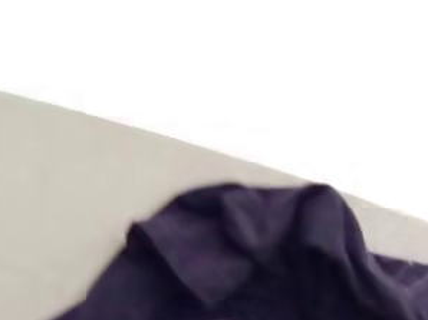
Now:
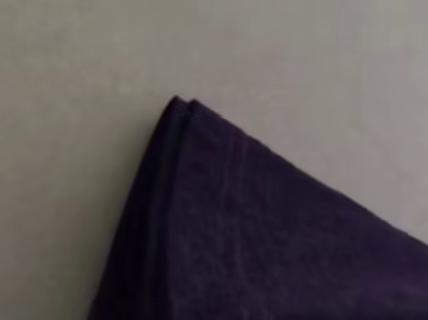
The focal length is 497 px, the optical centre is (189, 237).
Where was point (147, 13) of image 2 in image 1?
out of view
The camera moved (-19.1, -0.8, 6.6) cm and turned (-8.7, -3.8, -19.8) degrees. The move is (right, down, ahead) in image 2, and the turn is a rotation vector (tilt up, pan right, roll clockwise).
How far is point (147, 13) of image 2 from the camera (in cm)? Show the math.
Match in image 1: out of view, so can't triangulate
Depth ≈ 20.2 cm
